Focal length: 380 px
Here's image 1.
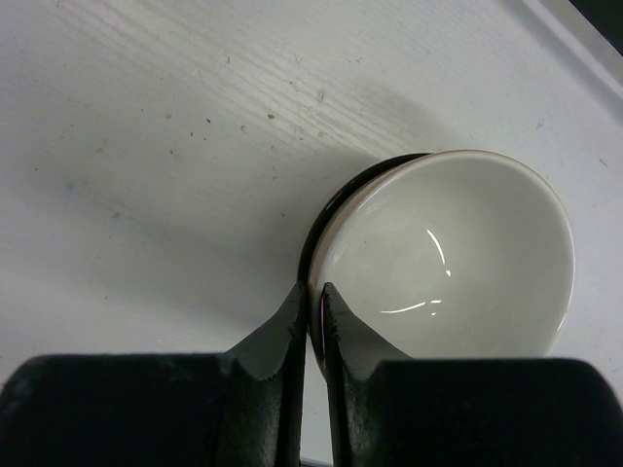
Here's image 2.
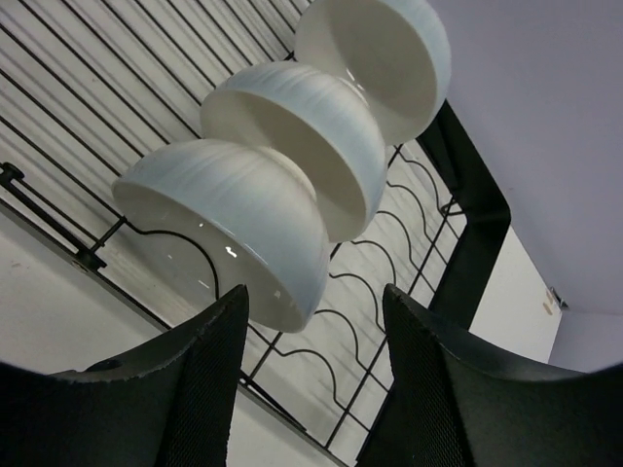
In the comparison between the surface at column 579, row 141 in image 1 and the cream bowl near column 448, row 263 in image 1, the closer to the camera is the cream bowl near column 448, row 263 in image 1.
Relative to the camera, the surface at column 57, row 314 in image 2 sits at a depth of 214 millimeters.
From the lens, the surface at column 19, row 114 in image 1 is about 168 millimeters away.
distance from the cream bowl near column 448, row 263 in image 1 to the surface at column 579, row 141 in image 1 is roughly 143 millimeters
